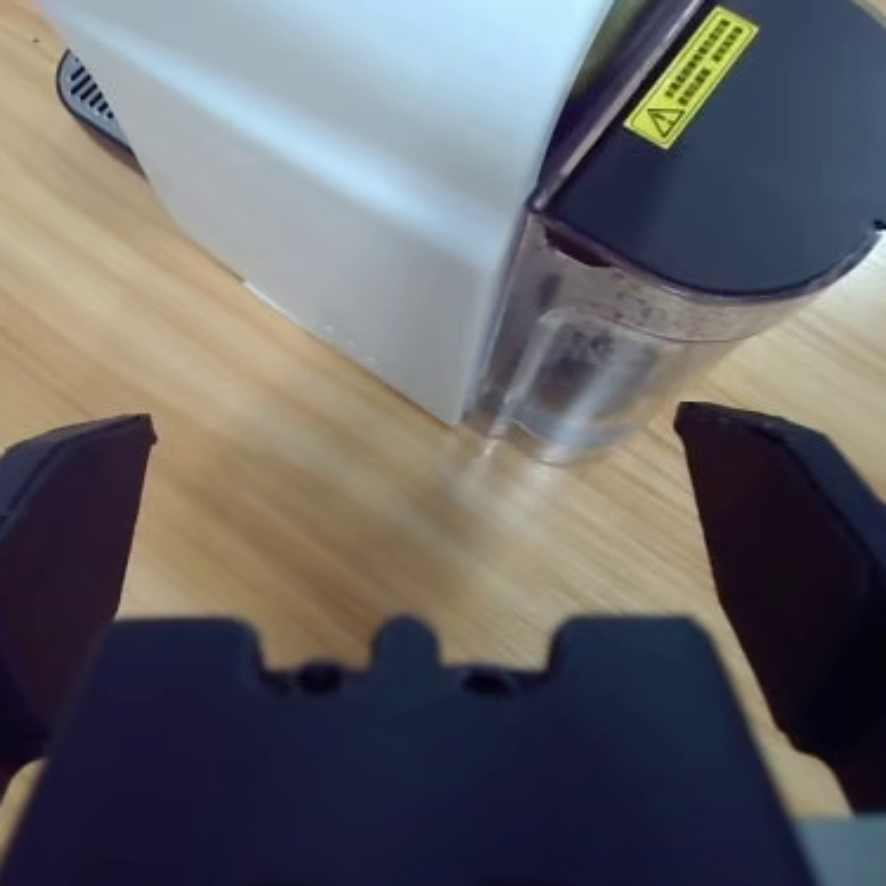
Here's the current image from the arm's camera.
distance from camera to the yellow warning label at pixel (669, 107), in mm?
168 mm
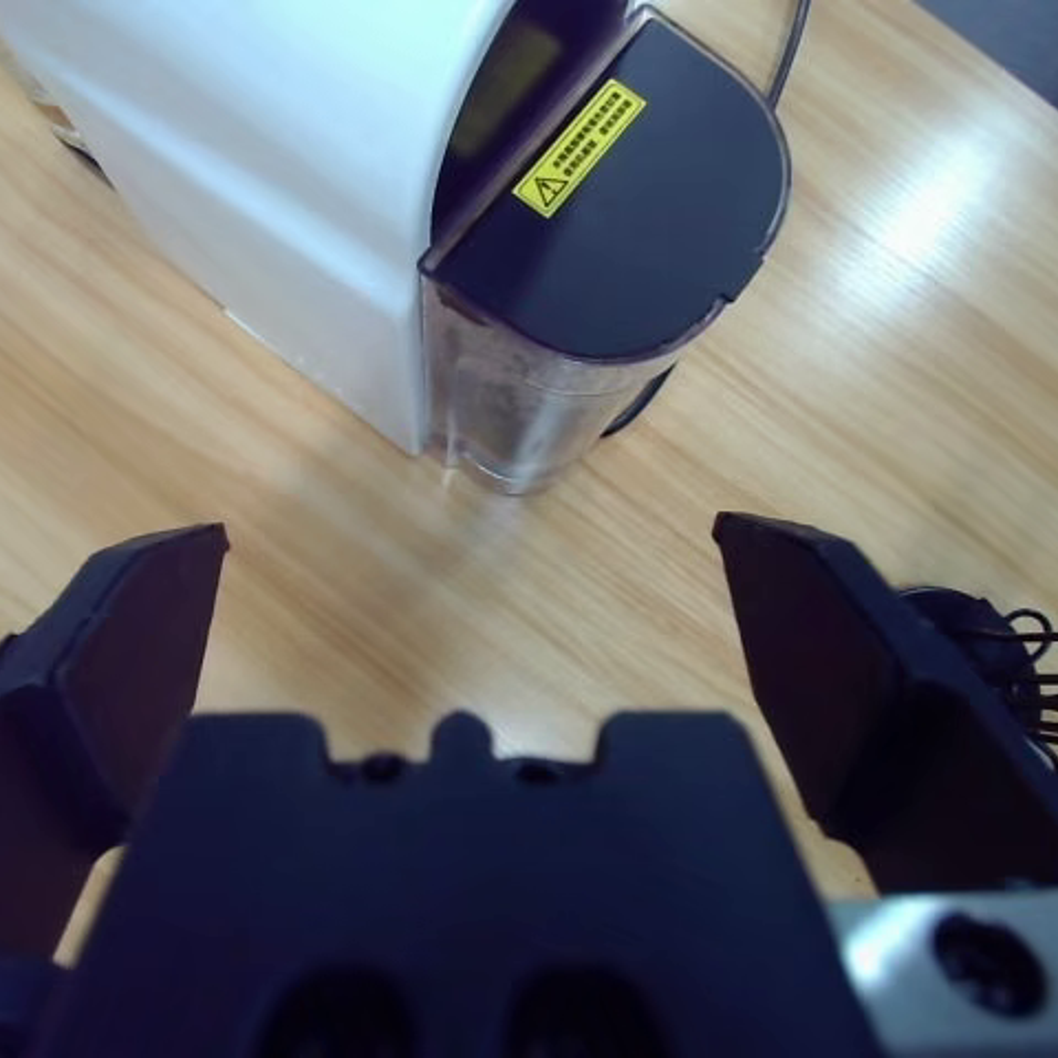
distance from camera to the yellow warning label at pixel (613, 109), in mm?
177 mm
